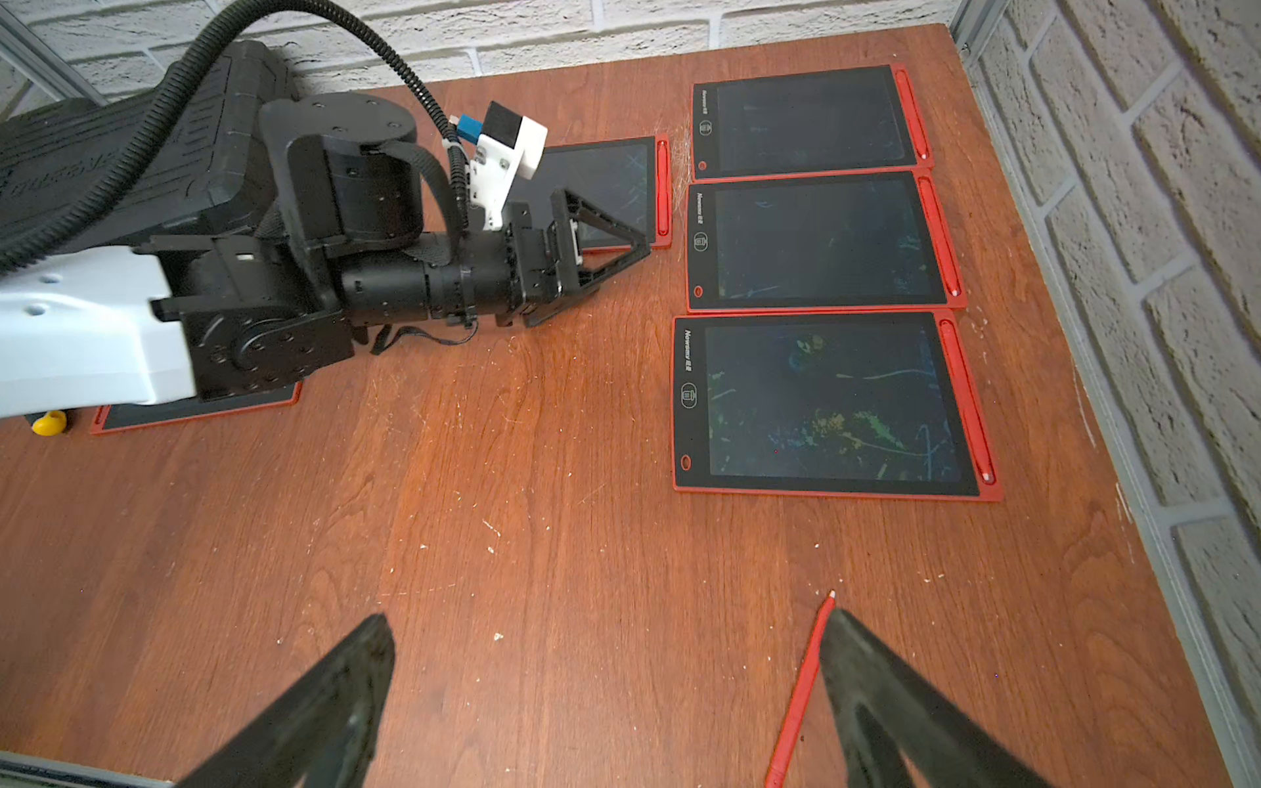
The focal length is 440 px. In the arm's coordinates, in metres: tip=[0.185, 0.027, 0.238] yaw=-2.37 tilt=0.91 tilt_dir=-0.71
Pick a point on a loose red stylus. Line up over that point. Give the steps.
Loose red stylus: pixel (801, 689)
Spot straight below the gripper: (650, 620)
Offset right in the picture ≈ 0.094 m
Offset up in the picture ≈ -0.035 m
Picture right, in the arm's axes = (cos(yaw), sin(yaw)) = (cos(-2.37), sin(-2.37)) = (-0.717, -0.697)
Picture up, in the arm's axes = (-sin(yaw), cos(yaw)) = (0.697, -0.717)
Move = offset right × picture right + offset up × picture up = 0.094 × (-0.717, -0.697) + (-0.035) × (0.697, -0.717) = (-0.092, -0.040) m
New position = tip + move = (0.185, 0.027) + (-0.092, -0.040) = (0.093, -0.013) m
Length of the move = √((-0.092)² + (-0.040)²) = 0.100 m
Lined up to begin with (within 0.02 m)? 0.100 ≥ 0.02, so no
